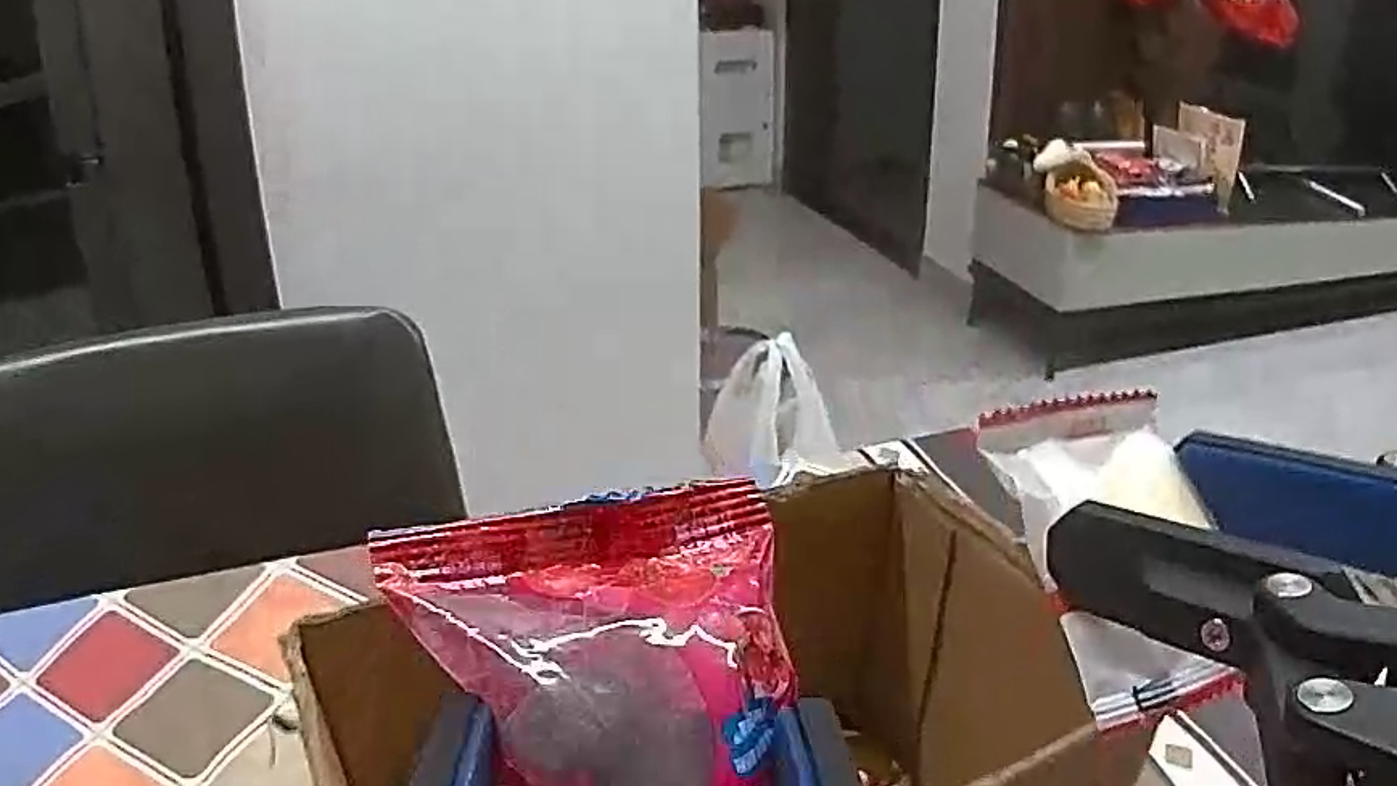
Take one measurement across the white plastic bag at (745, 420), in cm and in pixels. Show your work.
True size ≈ 21.3 cm
Opposite edges: (703, 434), (821, 395)
Apparent size = √((821 − 703)² + (434 − 395)²) = 124 px
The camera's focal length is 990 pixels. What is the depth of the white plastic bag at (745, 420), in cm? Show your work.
Depth = focal length × true size / apparent size = 990 × 21.3 / 124 = 170.1 cm
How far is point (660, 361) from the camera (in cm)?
149.2
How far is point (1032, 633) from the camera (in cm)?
31.5
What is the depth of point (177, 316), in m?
1.356
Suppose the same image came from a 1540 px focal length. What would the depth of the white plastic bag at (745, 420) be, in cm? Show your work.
Depth = focal length × true size / apparent size = 1540 × 21.3 / 124 = 264.5 cm
